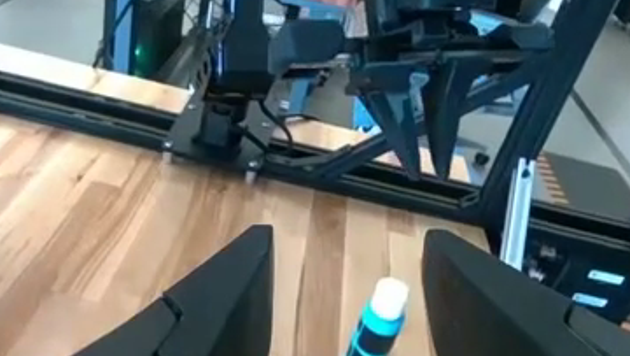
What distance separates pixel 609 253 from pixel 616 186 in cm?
241.1

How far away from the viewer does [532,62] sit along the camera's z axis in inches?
24.67

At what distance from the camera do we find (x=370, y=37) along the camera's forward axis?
1.184 ft

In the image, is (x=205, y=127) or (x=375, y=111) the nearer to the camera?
(x=375, y=111)

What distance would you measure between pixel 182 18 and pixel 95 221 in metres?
2.201

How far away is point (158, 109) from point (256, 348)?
72.8 centimetres

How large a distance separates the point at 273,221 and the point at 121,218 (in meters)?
0.169

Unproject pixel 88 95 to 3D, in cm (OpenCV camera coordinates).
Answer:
(-31.0, -11.3, 76.2)

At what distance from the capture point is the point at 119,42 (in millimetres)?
1743

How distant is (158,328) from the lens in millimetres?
67

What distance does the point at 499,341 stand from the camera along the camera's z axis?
7.6 centimetres

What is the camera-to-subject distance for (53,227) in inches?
22.23

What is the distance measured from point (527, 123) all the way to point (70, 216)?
1.698ft

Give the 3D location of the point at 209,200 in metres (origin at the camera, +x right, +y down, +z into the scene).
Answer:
(-0.124, 0.026, 0.660)

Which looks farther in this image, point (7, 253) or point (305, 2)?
point (305, 2)

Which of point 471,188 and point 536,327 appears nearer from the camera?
point 536,327

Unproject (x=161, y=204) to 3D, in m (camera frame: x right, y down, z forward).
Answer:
(-0.173, 0.029, 0.637)

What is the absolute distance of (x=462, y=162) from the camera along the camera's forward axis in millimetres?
877

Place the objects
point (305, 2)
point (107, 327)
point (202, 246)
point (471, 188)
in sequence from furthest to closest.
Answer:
point (305, 2)
point (471, 188)
point (202, 246)
point (107, 327)

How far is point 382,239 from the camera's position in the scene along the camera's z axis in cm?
67.8

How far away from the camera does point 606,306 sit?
30.44 inches

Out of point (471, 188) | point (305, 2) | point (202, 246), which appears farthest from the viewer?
point (305, 2)

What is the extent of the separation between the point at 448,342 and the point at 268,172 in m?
0.638
